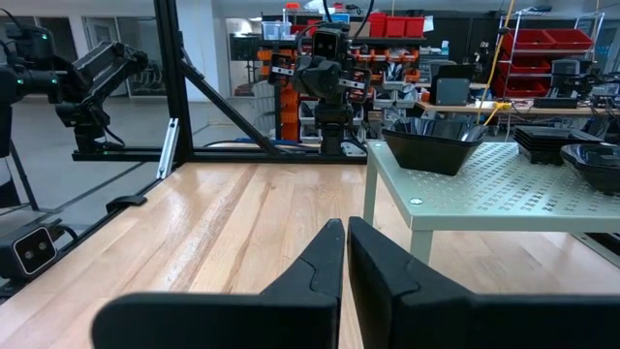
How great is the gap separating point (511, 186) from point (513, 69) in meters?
3.132

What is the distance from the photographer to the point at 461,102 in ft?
7.597

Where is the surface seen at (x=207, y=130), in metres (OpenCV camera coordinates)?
(-1.034, -0.468, 3.212)

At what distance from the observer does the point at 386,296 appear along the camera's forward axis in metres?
0.063

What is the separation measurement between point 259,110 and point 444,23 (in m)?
2.101

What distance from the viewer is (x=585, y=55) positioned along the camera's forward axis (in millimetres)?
2928

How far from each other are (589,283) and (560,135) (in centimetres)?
17.5

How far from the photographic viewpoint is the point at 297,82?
1.701 ft

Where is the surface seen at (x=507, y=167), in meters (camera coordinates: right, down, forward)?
(0.204, -0.009, 0.321)

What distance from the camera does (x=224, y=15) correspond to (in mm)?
3542

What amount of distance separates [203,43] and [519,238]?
3898mm

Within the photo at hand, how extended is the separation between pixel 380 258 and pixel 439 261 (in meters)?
0.365

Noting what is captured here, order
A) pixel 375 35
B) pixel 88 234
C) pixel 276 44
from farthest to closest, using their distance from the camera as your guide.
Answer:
pixel 276 44 > pixel 375 35 > pixel 88 234

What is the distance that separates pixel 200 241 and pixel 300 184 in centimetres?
25.4

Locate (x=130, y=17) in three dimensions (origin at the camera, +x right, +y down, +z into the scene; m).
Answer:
(-2.108, -1.867, 3.676)

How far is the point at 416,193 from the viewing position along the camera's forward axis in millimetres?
263

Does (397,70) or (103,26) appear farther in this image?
(103,26)

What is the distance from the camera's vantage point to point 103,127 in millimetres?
761

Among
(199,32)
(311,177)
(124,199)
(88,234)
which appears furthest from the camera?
(199,32)

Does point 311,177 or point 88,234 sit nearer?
point 88,234

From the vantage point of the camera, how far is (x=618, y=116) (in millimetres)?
2425

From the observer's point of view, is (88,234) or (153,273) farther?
(88,234)

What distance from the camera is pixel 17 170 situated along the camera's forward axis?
2436 mm
